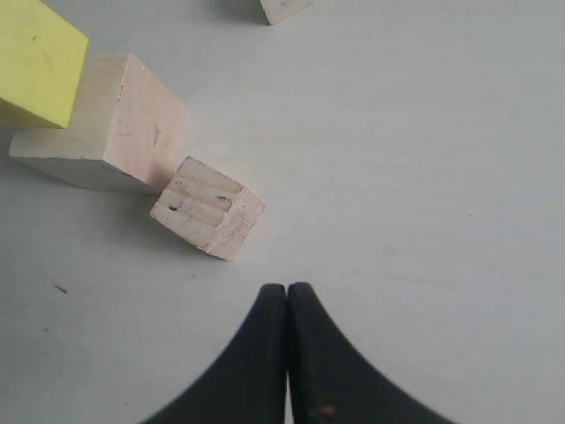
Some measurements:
Determine whether the large cube located at (106, 124) is positioned farther from the camera than pixel (126, 27). (yes/no) No
Determine whether pixel (52, 195) is positioned farther from the camera than the grooved cube located at (207, 208). (yes/no) Yes
Determine whether pixel (558, 139) is positioned farther from the camera than pixel (267, 331). (yes/no) Yes
What's the distance from my viewpoint to pixel (412, 287)? Answer in centimeters. Tell me briefly. Roughly 28.4 centimetres from the viewpoint.
Can you estimate how far the grooved cube located at (207, 208) is from pixel (52, 195)? Answer in centimeters. Tell me briefly. ~18.5 centimetres
For this image, determine the depth of pixel (528, 348). Answer in centimeters. Tell me briefly. Estimated at 25.8 centimetres.
Estimate depth: pixel (463, 270). Answer in centimeters. Tell me briefly. Its depth is about 27.9 centimetres.
Compute the norm of the vector from the large cube located at (106, 124) to pixel (412, 287). Answer in centimeters. Tell me briefly. It's about 22.6 centimetres.
